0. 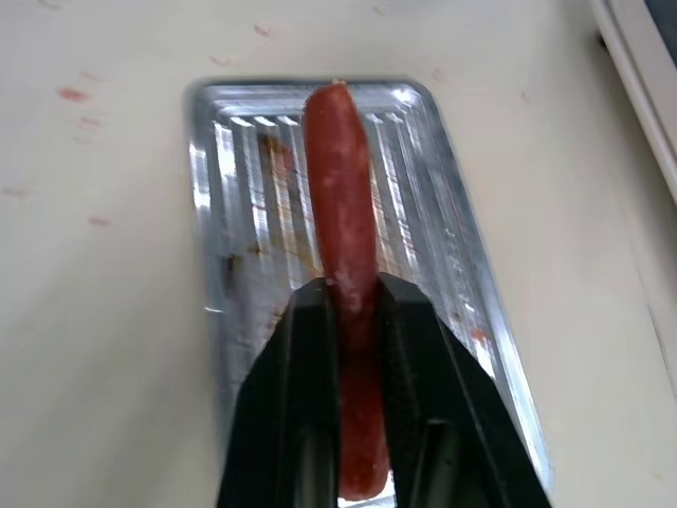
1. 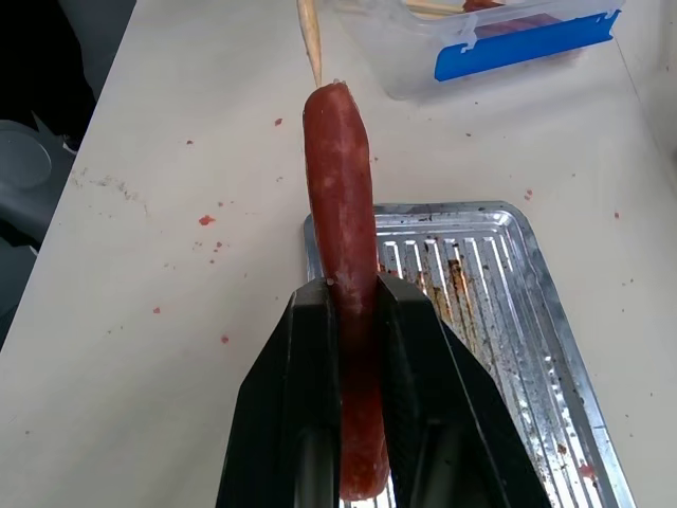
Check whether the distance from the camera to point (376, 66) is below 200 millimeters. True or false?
False
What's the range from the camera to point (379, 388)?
88 millimeters
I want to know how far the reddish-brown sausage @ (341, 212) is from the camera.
89 millimeters
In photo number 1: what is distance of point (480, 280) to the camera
237 millimeters
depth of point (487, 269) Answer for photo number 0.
213 millimeters
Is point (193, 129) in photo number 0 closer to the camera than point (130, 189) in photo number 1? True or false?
True
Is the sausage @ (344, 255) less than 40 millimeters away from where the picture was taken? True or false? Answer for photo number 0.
False
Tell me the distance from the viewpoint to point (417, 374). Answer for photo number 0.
64 millimeters
